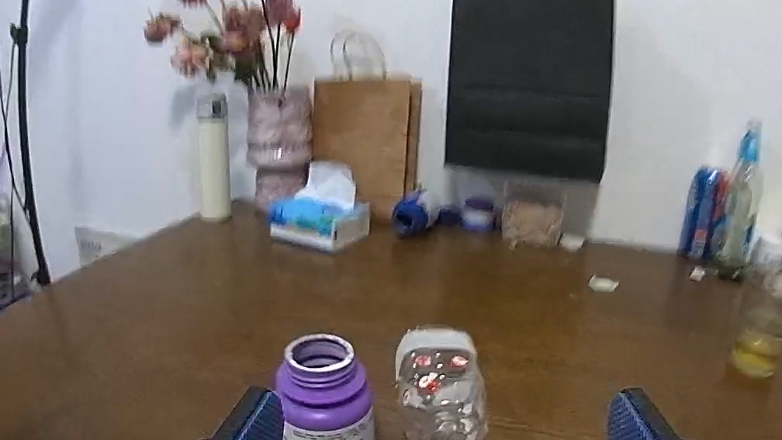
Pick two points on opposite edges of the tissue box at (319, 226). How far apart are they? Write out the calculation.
Actual size ~ 15.9 cm
Opposite edges: (270, 224), (368, 228)
Size in the image = sqrt((368 - 270)**2 + (228 - 224)**2) = 98 px
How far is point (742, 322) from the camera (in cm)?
44.2
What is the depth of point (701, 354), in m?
0.473
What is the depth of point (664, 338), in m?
0.505
